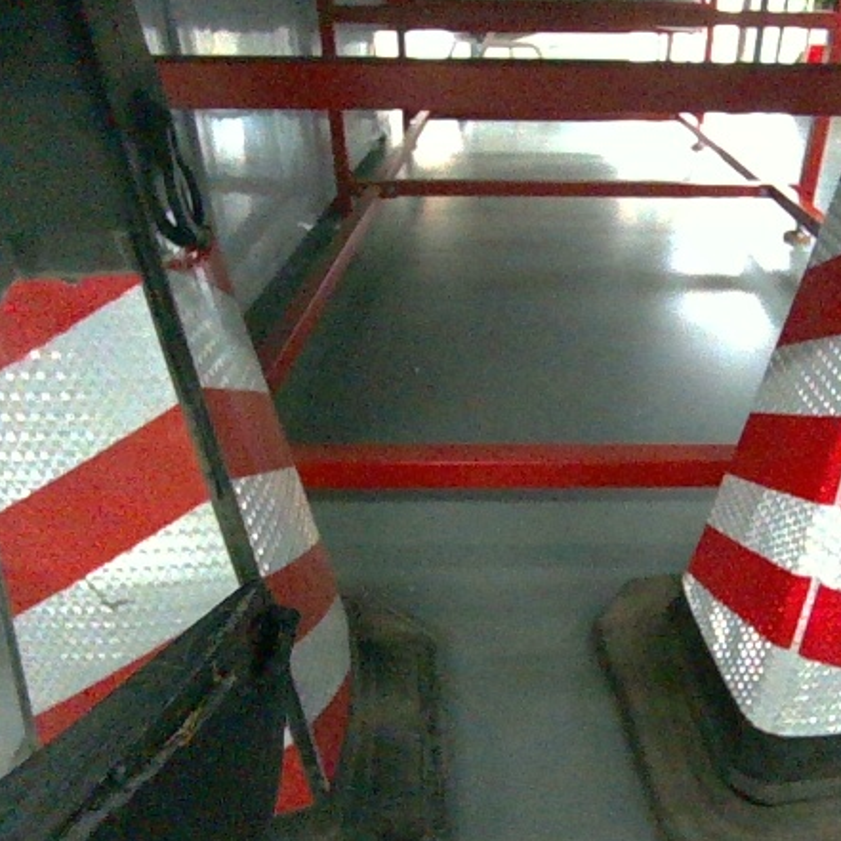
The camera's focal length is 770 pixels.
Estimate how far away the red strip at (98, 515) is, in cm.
45.1
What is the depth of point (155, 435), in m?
0.433
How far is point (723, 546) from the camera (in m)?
0.690
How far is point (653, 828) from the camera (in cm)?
65.4
